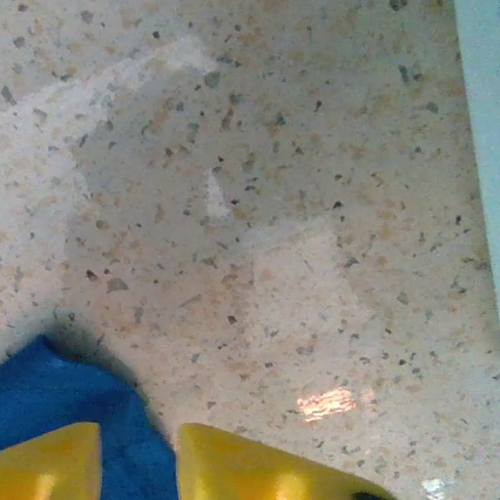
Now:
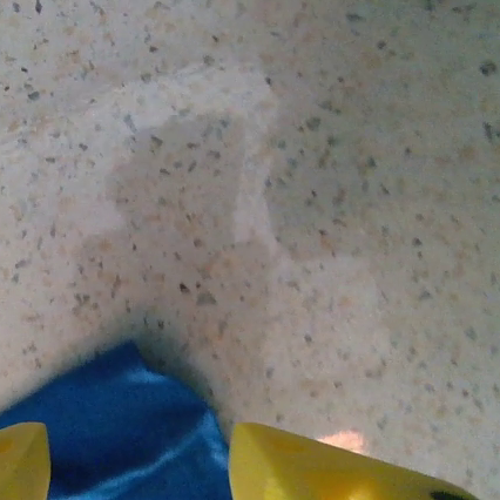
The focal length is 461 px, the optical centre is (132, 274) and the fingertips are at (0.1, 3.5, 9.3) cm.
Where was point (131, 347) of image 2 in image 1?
[46, 344]
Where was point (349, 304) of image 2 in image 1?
[271, 278]
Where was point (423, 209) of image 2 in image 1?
[342, 168]
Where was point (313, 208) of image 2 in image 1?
[222, 176]
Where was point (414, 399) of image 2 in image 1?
[350, 372]
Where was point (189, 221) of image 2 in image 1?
[88, 201]
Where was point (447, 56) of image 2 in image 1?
out of view
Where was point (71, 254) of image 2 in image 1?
out of view
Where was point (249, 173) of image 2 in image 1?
[148, 143]
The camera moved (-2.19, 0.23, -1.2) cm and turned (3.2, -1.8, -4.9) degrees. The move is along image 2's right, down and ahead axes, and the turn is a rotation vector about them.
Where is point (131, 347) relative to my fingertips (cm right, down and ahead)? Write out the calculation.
In image 1: (46, 344)
Lens distortion: small
Corrected for the turn = (46, 344) rotated by (-3.2, 1.8, 4.9) degrees = (53, 363)
Parallax in x = 53 - 131 = -78 px
Pixels from centre = 53 - 132 = -79 px
Depth = (focal length × move right - pixels from centre × move ahead) / parallax = (461 × (-2.19) - (-79) × (-1.2)) / (-78) = (-1009.59 - 94.8) / (-78) = -1104.39 / (-78) = 14.2 cm
Right of the camera = (x - centre x) × depth / focal length = (131 - 132) × 14.2 / 461 = 0.0 cm
Down from the camera = (y - centre y) × depth / focal length = (347 - 274) × 14.2 / 461 = 2.2 cm
Offset = (right, down, depth) - fingertips = (0.0, 2.2, 14.2) - (0.1, 3.5, 9.3) = (-0.1, -1.3, 4.9) cm
Between the fingers? no
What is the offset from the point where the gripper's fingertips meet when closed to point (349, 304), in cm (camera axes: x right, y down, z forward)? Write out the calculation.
In image 1: (271, 278)
Lens distortion: small
Corrected for the turn = (271, 278) rotated by (-3.2, 1.8, 4.9) degrees = (285, 317)
Parallax in x = 285 - 349 = -64 px
Pixels from centre = 285 - 132 = 153 px
Depth = (focal length × move right - pixels from centre × move ahead) / parallax = (461 × (-2.19) - 153 × (-1.2)) / (-64) = (-1009.59 - (-183.6)) / (-64) = -825.99 / (-64) = 12.9 cm
Right of the camera = (x - centre x) × depth / focal length = (349 - 132) × 12.9 / 461 = 6.1 cm
Down from the camera = (y - centre y) × depth / focal length = (304 - 274) × 12.9 / 461 = 0.8 cm
Offset = (right, down, depth) - fingertips = (6.1, 0.8, 12.9) - (0.1, 3.5, 9.3) = (6.0, -2.7, 3.6) cm
Between the fingers? no
